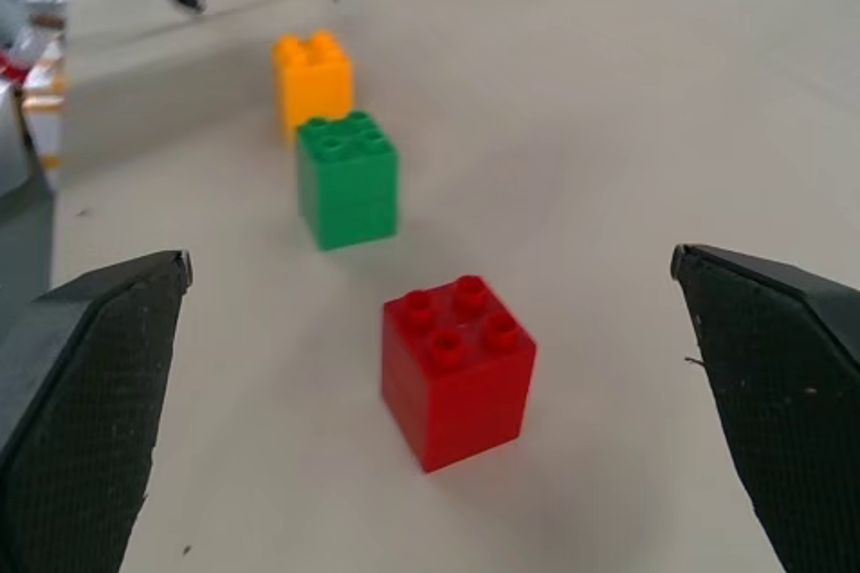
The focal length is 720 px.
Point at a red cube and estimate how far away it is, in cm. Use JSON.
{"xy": [457, 370], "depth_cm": 17.7}
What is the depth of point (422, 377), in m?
0.178
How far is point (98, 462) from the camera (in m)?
0.071
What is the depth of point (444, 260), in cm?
27.5
